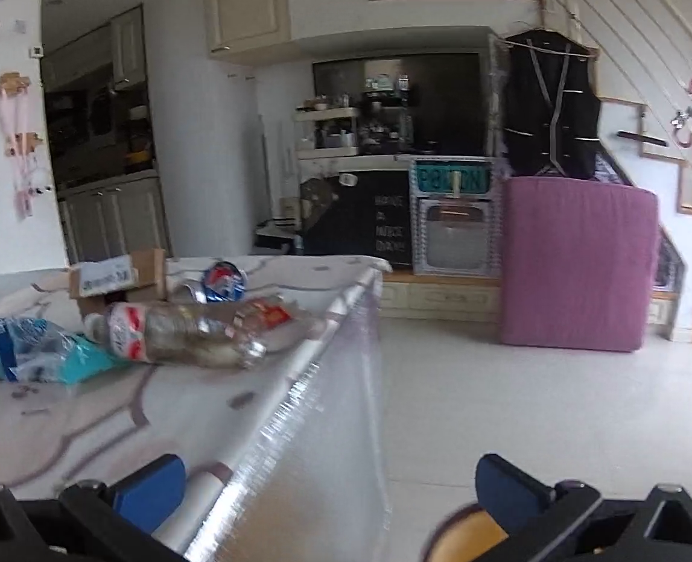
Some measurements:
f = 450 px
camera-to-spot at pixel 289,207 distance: 2.75 meters
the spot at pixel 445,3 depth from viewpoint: 1.74 meters
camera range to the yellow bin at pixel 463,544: 0.52 meters
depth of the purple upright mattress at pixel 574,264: 1.78 meters
